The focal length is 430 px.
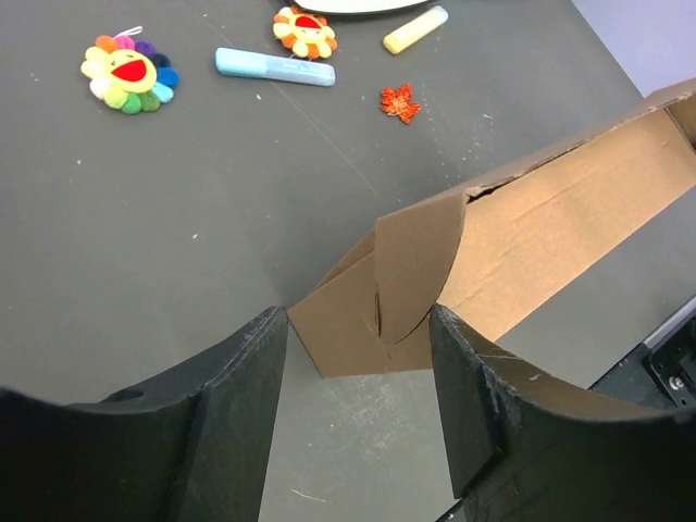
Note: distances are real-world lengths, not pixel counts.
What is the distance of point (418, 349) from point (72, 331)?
24.3 centimetres

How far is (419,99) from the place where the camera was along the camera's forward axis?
0.482 meters

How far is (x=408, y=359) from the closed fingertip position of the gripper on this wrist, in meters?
0.067

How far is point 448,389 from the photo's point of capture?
0.118m

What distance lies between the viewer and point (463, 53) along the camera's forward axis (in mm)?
540

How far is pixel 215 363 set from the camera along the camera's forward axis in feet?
0.307

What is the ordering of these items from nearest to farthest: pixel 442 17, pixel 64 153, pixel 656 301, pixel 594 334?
1. pixel 64 153
2. pixel 594 334
3. pixel 656 301
4. pixel 442 17

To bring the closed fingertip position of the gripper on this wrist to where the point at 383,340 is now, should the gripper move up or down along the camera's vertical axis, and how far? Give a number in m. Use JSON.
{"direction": "down", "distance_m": 0.020}

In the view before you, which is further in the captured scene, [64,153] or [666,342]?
[666,342]

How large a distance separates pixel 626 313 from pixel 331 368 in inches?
14.29

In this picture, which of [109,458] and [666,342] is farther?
[666,342]

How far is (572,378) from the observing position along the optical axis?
416 millimetres

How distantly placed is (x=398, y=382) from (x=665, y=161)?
0.814 feet

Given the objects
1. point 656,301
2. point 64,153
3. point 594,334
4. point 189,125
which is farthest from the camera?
point 656,301

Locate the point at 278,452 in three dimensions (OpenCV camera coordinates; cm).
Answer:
(-5.4, 13.8, 30.5)

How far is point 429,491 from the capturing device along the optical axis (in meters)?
0.331

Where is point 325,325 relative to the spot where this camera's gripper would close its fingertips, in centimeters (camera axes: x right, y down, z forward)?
(-1.9, 2.3, 13.4)

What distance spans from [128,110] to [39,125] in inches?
2.60

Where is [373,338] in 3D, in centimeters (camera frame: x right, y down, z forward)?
(1.1, 4.2, 23.1)

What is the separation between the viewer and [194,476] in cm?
6.9

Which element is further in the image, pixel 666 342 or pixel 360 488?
pixel 666 342

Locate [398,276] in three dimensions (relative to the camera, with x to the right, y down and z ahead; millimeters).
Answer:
(19, 6, 181)

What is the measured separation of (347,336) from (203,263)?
0.474ft

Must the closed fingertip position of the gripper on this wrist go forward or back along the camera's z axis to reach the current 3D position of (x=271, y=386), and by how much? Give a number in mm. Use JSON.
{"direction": "back", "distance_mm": 23}

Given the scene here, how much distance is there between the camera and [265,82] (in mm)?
419

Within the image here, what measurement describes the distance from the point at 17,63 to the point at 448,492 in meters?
0.491

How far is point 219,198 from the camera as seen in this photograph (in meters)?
0.360
